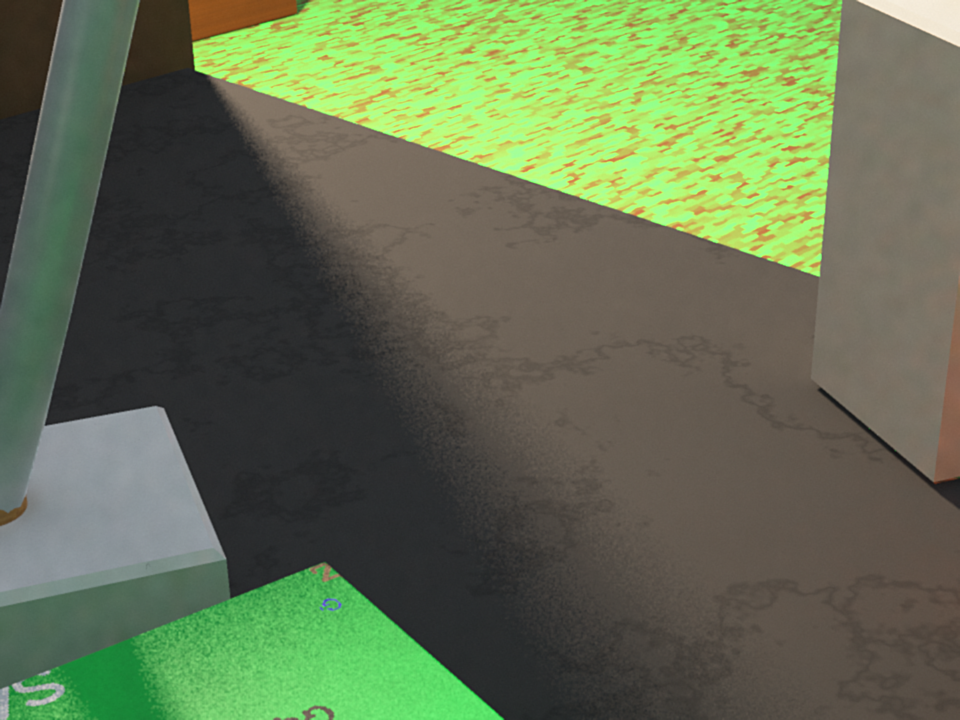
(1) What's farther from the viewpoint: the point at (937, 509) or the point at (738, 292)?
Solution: the point at (738, 292)
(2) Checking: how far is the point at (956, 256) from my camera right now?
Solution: 37.3 cm
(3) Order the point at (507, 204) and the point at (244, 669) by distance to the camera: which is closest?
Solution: the point at (244, 669)
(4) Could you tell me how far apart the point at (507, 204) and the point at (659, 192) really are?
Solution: 167.5 cm
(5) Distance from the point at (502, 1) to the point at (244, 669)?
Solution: 290.1 cm
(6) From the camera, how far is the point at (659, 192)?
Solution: 221.6 cm
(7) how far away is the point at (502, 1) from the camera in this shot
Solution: 308.7 cm
